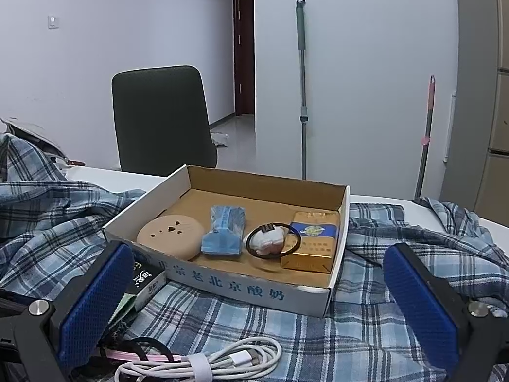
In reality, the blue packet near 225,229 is four centimetres wide.
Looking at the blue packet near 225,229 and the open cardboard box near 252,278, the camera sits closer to the open cardboard box.
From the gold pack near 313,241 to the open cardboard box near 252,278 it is ten centimetres.
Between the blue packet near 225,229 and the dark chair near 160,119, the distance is eighty-eight centimetres.
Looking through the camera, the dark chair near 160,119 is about one hundred nine centimetres away.
